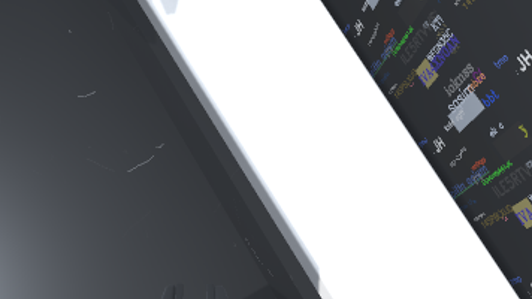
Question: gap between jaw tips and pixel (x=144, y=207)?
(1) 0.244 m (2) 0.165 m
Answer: 2

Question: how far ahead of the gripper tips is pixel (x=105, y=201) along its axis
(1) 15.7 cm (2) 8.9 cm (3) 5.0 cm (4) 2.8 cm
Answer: 1

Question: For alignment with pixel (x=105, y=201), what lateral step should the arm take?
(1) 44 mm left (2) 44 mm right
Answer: 1

